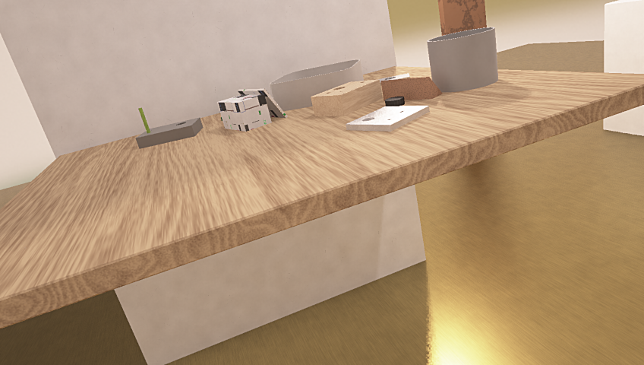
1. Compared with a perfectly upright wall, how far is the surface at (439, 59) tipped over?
Approximately 1°.
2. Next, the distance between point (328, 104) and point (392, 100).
Approximately 12.7cm.
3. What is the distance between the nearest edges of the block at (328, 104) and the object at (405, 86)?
Approximately 1.7cm.
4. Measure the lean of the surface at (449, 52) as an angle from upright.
Approximately 0°.
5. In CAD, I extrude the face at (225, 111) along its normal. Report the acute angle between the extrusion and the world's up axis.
Approximately 90°.
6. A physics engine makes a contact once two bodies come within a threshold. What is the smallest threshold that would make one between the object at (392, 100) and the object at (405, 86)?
Approximately 2.0cm.
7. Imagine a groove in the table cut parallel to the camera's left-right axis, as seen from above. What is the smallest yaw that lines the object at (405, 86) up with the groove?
Approximately 45°.
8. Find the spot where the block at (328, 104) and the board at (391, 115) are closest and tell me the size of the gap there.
Approximately 8.2cm.
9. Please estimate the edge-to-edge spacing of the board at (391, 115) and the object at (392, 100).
Approximately 2.9cm.
